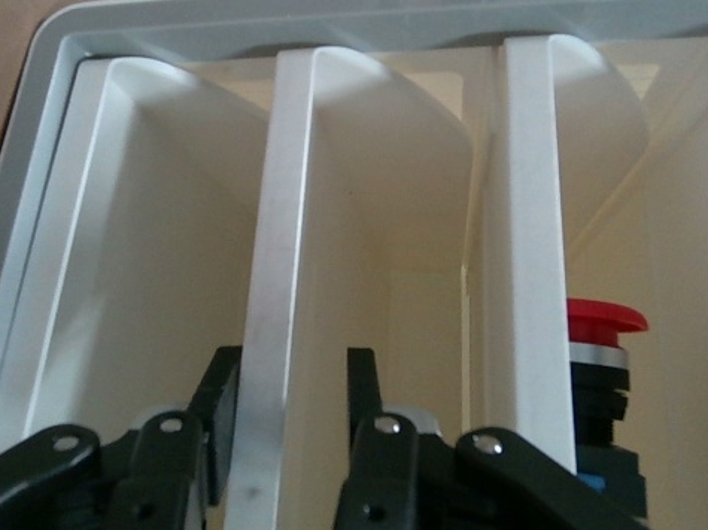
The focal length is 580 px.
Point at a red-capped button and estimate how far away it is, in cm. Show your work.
Pixel: (596, 323)
Edges: (603, 344), (608, 302)
Size in the image = √((608 - 603)² + (344 - 302)²) = 42 px
Physical size ≈ 1.2 cm
Distance = focal length · physical size / size in the image = 580 · 1.2 / 42 = 16.6 cm
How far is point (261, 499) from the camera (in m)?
0.128
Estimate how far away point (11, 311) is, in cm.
15.5
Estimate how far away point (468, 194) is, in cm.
26.4
